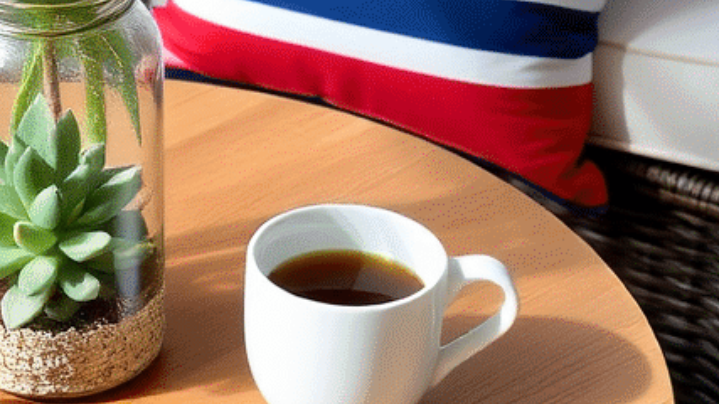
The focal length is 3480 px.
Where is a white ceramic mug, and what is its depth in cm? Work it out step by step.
Position in the image: (359, 335)
Opposite edges: (250, 359), (507, 273)
Size in pixels = √((507 − 250)² + (359 − 273)²) = 271 px
Actual size ≈ 14.0 cm
Depth = focal length × actual size ÷ size in pixels = 3480 × 14.0 ÷ 271 = 179.8 cm
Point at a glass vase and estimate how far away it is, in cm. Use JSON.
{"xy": [54, 189], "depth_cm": 180.0}
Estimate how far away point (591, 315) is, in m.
1.914
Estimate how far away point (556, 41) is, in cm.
232.2
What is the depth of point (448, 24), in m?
2.329
